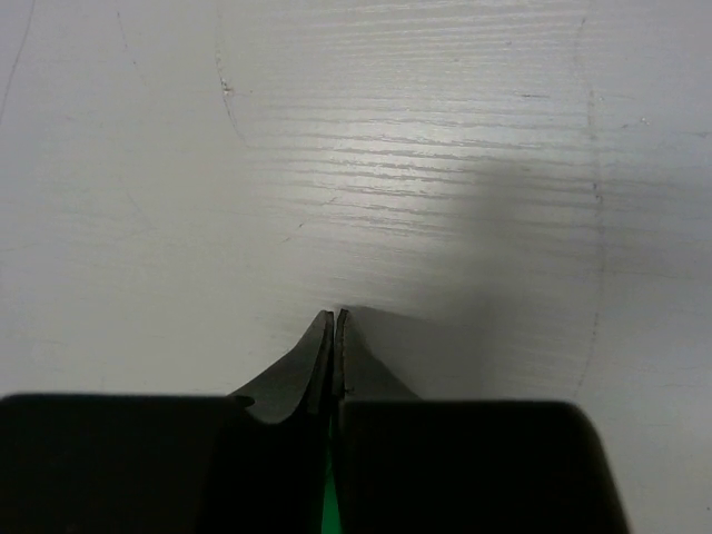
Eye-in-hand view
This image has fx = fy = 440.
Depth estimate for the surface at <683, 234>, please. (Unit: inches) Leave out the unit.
5.0
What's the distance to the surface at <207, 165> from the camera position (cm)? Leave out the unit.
16.3
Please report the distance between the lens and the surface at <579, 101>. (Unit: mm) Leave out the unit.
128
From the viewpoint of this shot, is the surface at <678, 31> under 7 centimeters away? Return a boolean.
false
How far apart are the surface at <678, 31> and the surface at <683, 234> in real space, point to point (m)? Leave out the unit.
0.056
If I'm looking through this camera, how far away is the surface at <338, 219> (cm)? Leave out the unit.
15.3
